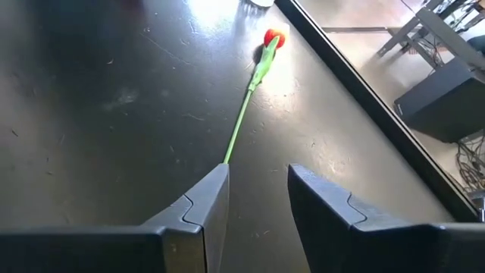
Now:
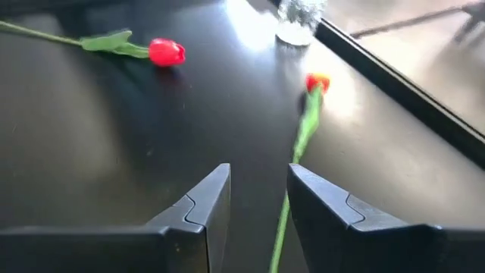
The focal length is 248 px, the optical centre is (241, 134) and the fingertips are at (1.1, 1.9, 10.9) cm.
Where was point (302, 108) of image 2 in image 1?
[259, 56]
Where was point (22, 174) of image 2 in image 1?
out of view
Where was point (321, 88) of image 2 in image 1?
[277, 42]
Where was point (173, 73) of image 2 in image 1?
out of view
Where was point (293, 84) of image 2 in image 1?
[252, 37]
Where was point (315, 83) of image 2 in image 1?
[273, 37]
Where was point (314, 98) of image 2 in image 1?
[271, 48]
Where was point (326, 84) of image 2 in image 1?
[282, 41]
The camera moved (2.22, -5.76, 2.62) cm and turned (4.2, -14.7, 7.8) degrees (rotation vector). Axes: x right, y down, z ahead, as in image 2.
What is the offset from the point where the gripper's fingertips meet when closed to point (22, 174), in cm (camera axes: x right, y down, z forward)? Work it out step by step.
In image 1: out of view, so can't triangulate
Depth by eye ≈ 22.5 cm
Right of the camera ≈ -20.2 cm
Down from the camera ≈ 3.8 cm
Offset = (right, down, depth) - fingertips = (-20.2, 3.8, 22.5) - (1.1, 1.9, 10.9) = (-21.3, 1.9, 11.6) cm
Would the fingertips close on that exact spot? no
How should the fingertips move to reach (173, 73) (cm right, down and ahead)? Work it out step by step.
In image 1: out of view, so can't triangulate
Depth by eye ≈ 33.1 cm
Right of the camera = (x - centre x) * depth / focal length = (173 - 241) * 33.1 / 248 = -9.1 cm
Down from the camera = (y - centre y) * depth / focal length = (73 - 134) * 33.1 / 248 = -8.1 cm
Offset = (right, down, depth) - fingertips = (-9.1, -8.1, 33.1) - (1.1, 1.9, 10.9) = (-10.2, -10.0, 22.2) cm
Would the fingertips close on that exact spot? no
